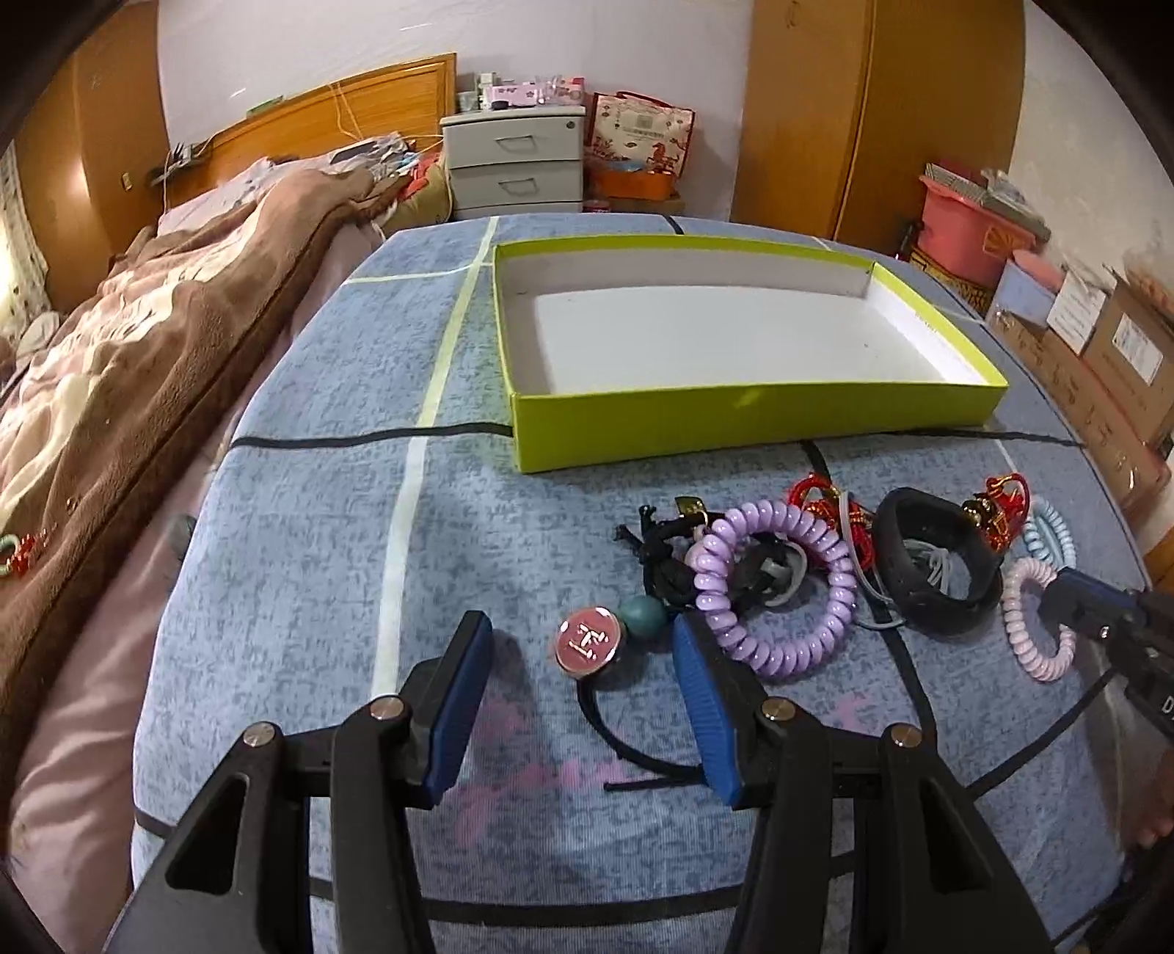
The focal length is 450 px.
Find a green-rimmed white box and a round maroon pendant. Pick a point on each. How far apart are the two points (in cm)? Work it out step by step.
Green-rimmed white box: pixel (637, 346), depth ≈ 20.6 cm
Round maroon pendant: pixel (588, 637), depth ≈ 11.8 cm
Gap in the image plane ≈ 11.5 cm
Depth gap = 20.6 - 11.8 = 8.8 cm
Total distance = √(gap in the image plane² + depth gap²) = √(11.5² + 8.8²) = 14.5 cm
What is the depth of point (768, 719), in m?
0.073
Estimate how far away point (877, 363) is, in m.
0.212
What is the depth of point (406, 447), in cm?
16.3
